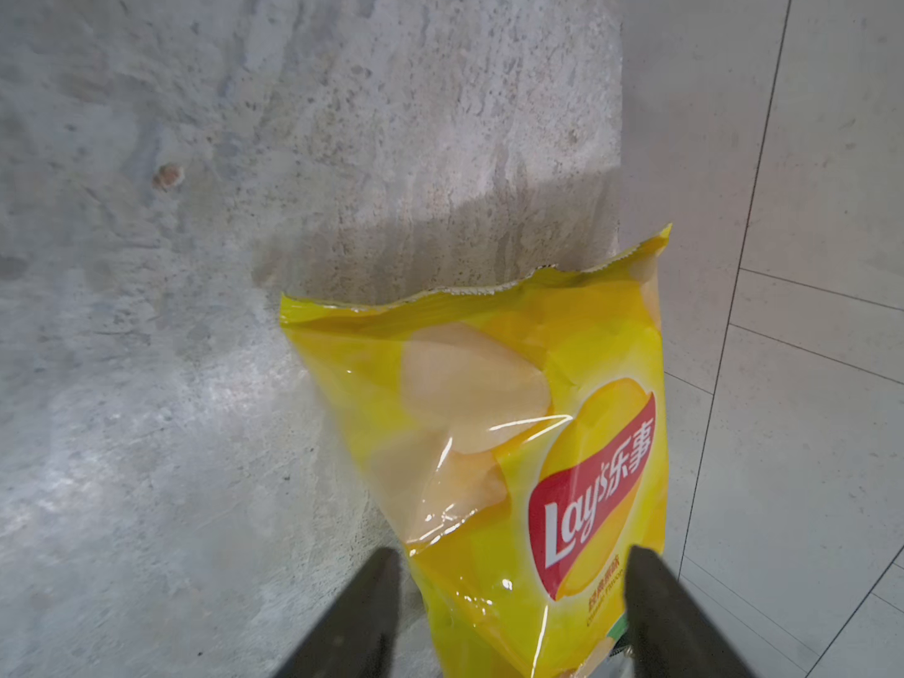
Under 2 centimetres from my fingertips to the yellow bag at (494,394)? Write 1 for yes and 0 for no.
=> 0
